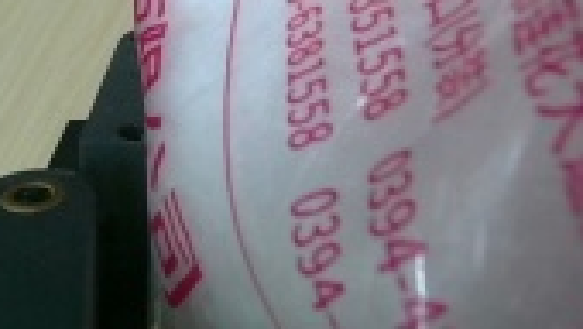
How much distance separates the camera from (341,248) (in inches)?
2.71

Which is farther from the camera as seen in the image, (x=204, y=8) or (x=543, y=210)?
(x=204, y=8)

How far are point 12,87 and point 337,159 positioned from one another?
1.002ft

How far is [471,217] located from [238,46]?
3.3 cm

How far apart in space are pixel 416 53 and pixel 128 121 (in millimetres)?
45

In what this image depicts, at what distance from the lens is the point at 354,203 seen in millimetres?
69

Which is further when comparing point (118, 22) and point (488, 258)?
point (118, 22)

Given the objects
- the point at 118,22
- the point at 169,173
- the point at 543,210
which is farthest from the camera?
the point at 118,22

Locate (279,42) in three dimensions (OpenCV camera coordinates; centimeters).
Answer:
(-0.1, -1.3, 7.9)

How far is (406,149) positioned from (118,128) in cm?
4.5

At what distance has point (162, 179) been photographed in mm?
84

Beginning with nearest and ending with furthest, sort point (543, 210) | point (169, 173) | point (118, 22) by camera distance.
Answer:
1. point (543, 210)
2. point (169, 173)
3. point (118, 22)

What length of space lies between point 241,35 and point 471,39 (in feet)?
0.09

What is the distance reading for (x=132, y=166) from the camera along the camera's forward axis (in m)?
0.09

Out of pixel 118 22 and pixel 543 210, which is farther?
pixel 118 22

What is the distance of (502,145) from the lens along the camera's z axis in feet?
0.21

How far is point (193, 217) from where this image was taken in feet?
0.26

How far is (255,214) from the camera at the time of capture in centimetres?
7.5

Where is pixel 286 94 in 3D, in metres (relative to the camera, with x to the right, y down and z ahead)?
(-0.001, -0.007, 0.076)

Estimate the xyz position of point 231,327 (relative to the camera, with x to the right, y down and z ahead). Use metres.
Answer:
(-0.006, 0.016, 0.077)

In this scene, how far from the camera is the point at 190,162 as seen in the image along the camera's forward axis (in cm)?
8.2

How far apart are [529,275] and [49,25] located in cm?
31.8

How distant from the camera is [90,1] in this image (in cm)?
33.1
